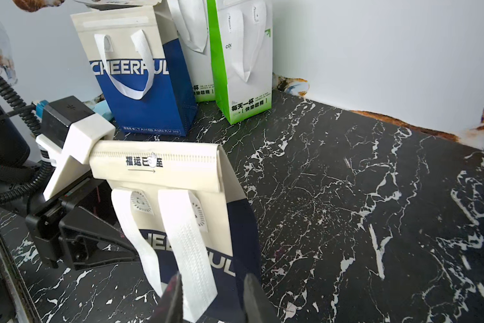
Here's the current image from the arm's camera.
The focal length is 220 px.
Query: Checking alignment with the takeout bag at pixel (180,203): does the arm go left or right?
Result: left
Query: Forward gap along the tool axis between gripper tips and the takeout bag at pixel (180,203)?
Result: about 59 mm
